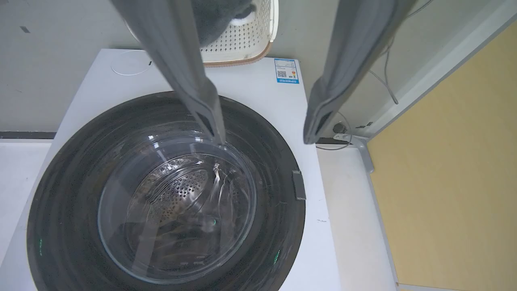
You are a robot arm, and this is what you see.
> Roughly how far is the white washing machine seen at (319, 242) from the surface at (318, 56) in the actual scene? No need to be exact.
Roughly 60 centimetres.
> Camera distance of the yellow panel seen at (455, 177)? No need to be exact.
Roughly 64 centimetres.
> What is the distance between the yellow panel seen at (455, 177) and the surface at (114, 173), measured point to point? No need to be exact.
Roughly 100 centimetres.
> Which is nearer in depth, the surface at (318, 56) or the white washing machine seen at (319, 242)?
The white washing machine seen at (319, 242).
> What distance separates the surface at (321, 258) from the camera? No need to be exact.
Roughly 38 centimetres.
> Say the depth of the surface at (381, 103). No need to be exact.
Roughly 94 centimetres.
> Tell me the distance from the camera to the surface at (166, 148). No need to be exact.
Roughly 47 centimetres.
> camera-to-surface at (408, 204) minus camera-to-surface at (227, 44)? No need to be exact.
Roughly 29 centimetres.
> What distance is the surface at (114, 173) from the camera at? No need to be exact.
Roughly 40 centimetres.
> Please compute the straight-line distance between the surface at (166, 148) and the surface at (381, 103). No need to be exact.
Roughly 96 centimetres.
